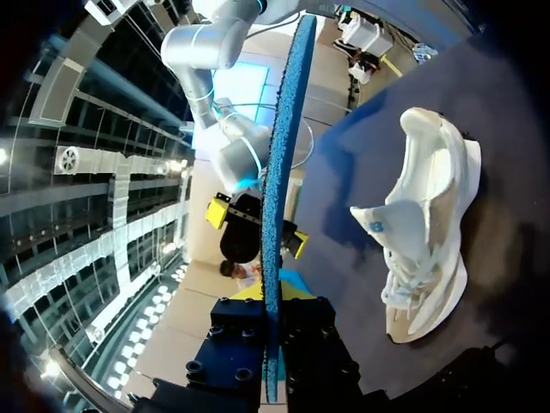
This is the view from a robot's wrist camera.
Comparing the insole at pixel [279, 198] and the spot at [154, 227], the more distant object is the spot at [154, 227].
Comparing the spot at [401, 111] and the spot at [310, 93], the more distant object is the spot at [310, 93].
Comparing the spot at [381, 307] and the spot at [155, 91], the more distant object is the spot at [155, 91].
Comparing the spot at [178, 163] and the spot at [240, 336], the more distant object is the spot at [178, 163].
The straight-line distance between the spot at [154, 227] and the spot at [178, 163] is 2468mm.
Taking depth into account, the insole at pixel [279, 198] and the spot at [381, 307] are 321mm apart.
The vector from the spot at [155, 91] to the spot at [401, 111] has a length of 5779mm.
